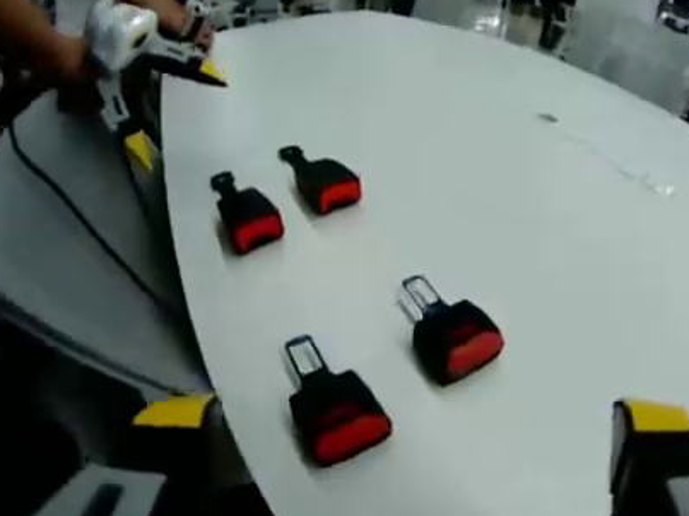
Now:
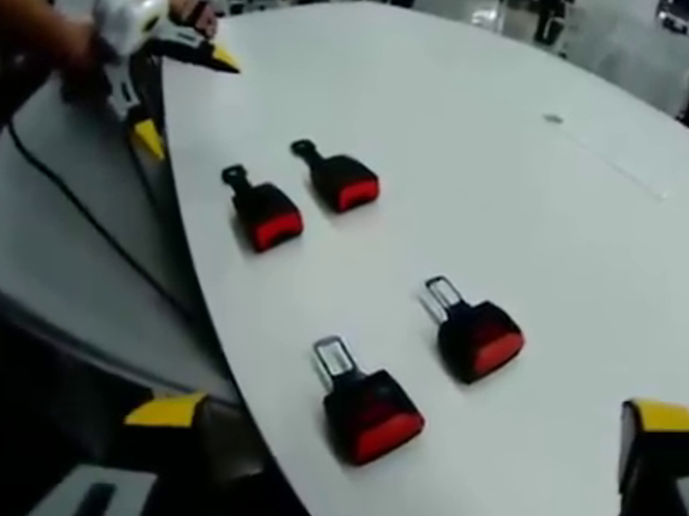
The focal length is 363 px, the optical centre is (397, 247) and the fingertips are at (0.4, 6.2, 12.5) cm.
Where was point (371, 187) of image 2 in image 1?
[353, 188]
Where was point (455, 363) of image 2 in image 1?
[430, 364]
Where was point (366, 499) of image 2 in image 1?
[333, 502]
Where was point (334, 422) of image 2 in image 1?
[299, 422]
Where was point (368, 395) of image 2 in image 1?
[334, 395]
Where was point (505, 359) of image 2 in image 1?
[483, 361]
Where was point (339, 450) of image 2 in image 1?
[304, 451]
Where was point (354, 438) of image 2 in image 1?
[317, 439]
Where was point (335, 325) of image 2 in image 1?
[310, 325]
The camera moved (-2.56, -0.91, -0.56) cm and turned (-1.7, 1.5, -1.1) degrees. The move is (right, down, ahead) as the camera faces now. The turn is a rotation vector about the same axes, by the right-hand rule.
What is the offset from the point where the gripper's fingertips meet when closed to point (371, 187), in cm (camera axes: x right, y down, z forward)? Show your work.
In image 1: (353, 188)
Lens distortion: small
Corrected for the turn = (353, 188) rotated by (1.7, -1.5, 1.1) degrees = (344, 176)
Parallax in x = 344 - 371 = -27 px
Pixels from centre = 344 - 397 = -53 px
Depth = (focal length * move right - pixels from centre * move ahead) / parallax = (363 * (-2.56) - (-53) * (-0.56)) / (-27) = (-929.28 - 29.68) / (-27) = -958.96 / (-27) = 35.5 cm
Right of the camera = (x - centre x) * depth / focal length = (371 - 397) * 35.5 / 363 = -2.5 cm
Down from the camera = (y - centre y) * depth / focal length = (187 - 247) * 35.5 / 363 = -5.9 cm
Offset = (right, down, depth) - fingertips = (-2.5, -5.9, 35.5) - (0.4, 6.2, 12.5) = (-2.9, -12.1, 23.0) cm
Between the fingers? no
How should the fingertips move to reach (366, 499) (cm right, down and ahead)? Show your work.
In image 1: (333, 502)
Lens distortion: too large to triangulate
Depth: about 17.7 cm
Right of the camera: about -1.8 cm
Down from the camera: about 14.9 cm
Offset = (right, down, depth) - fingertips = (-1.8, 14.9, 17.7) - (0.4, 6.2, 12.5) = (-2.2, 8.7, 5.2) cm
Between the fingers? no
